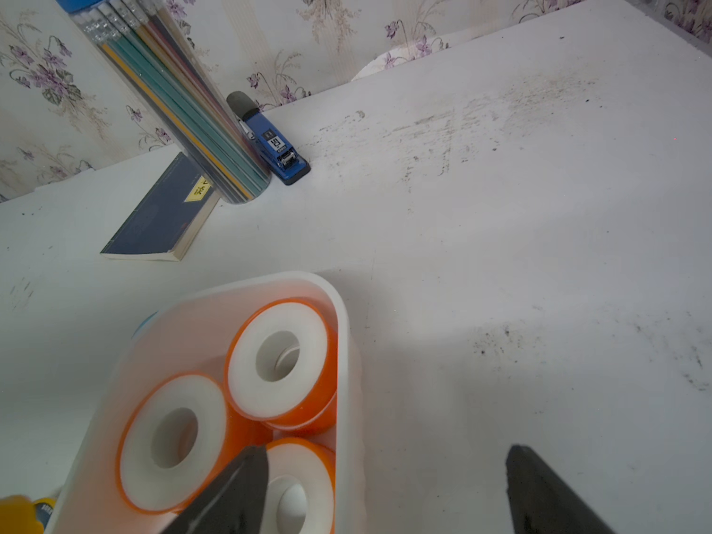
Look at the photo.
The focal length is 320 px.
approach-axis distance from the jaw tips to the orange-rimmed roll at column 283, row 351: 10.7 cm.
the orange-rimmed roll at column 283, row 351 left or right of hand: Left.
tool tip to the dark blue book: 40.8 cm.
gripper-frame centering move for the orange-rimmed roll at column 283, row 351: 6.5 cm left; 4.5 cm down.
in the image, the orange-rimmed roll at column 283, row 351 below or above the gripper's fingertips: Above.
